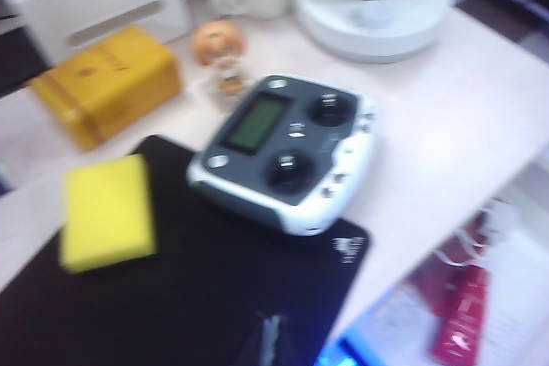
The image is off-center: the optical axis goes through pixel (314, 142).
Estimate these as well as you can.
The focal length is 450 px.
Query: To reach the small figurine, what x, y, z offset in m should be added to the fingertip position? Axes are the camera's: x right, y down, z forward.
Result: (-0.090, -0.143, 0.376)
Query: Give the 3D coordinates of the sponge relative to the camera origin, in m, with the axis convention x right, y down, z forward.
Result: (-0.183, 0.078, 0.402)
